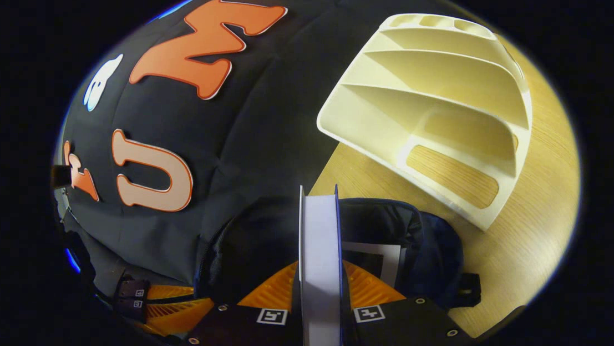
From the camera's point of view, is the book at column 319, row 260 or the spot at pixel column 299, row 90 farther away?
spot at pixel column 299, row 90

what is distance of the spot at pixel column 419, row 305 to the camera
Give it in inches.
1.9

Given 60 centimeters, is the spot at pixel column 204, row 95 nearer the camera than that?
yes

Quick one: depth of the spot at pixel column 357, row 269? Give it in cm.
11.1

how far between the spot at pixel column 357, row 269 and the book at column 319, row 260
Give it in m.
0.031

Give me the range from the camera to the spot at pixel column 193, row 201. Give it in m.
0.420

